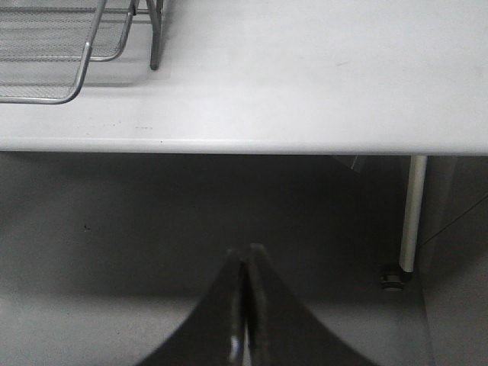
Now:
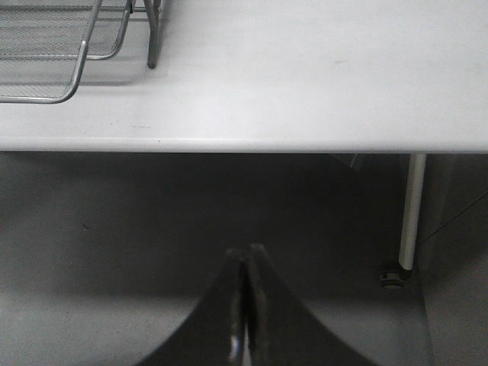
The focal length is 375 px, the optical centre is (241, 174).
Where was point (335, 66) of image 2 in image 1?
[336, 68]
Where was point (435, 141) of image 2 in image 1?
[435, 143]
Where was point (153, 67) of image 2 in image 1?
[156, 69]
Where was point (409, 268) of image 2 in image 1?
[410, 270]
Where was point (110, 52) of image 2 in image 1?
[113, 53]
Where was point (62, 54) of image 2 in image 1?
[66, 55]
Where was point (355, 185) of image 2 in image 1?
[356, 187]
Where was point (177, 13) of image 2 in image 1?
[179, 15]
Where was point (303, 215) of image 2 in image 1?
[303, 217]
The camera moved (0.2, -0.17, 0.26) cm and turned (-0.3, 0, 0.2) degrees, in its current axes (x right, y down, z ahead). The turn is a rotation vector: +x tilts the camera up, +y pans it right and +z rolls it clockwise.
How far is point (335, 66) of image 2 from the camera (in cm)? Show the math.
Match in image 1: (336, 68)
Lens distortion: small
Without the rotation = (336, 68) rotated by (0.3, 0, -0.2) degrees = (336, 66)
Parallax in x = 336 − 335 = 1 px, too small to triangulate
Depth by eye ≈ 48.9 cm
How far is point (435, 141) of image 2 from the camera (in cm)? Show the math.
Match in image 1: (435, 143)
Lens distortion: small
Without the rotation = (435, 143) rotated by (0.3, 0, -0.2) degrees = (435, 140)
Parallax in y = 140 − 141 = -1 px, too small to triangulate
Depth by eye ≈ 43.5 cm
